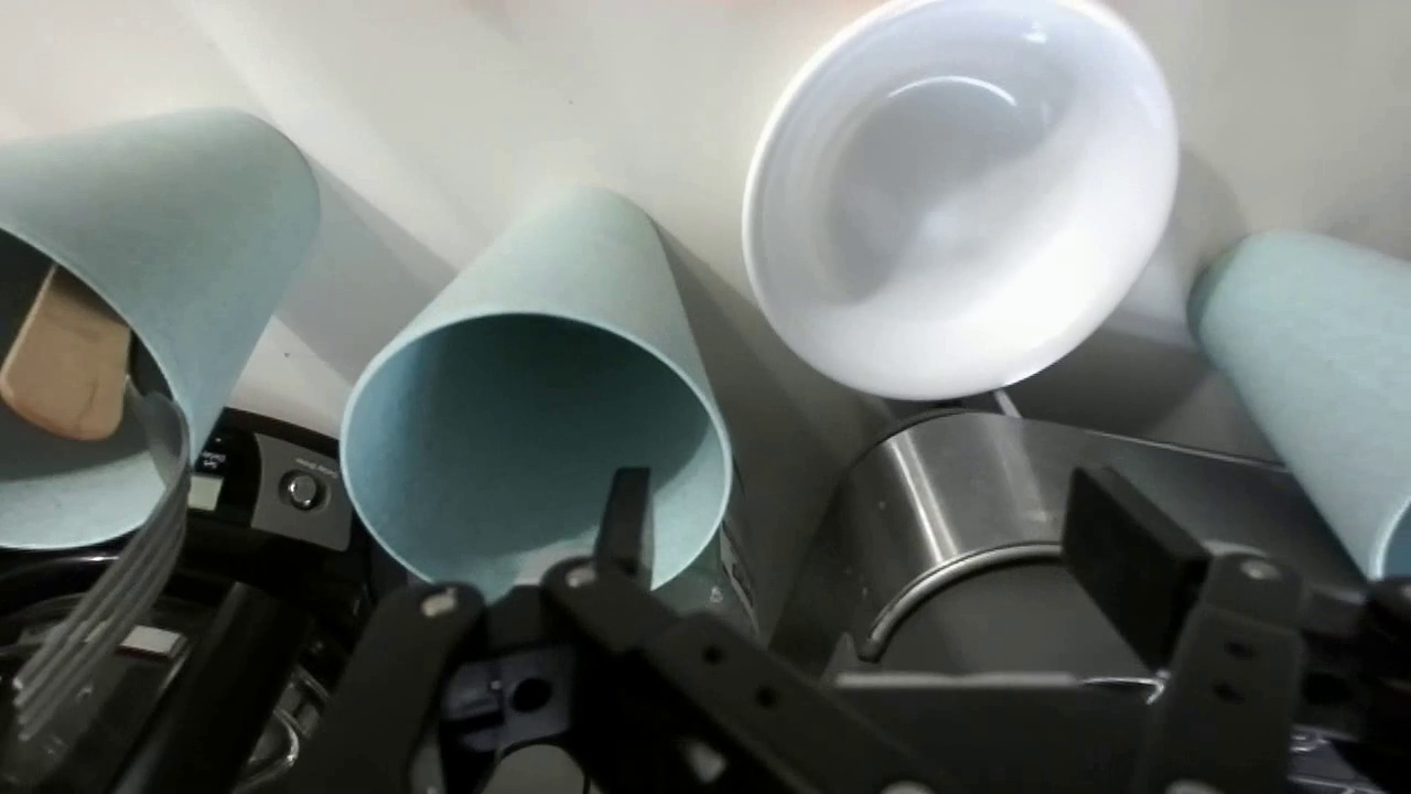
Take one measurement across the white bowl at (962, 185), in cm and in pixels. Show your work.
True size ≈ 13.2 cm
Opposite edges: (745, 199), (1172, 199)
Size in pixels = 1172 − 745 = 427 px
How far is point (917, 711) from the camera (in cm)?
9.1
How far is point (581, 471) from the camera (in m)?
0.22
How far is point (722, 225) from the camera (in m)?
0.29
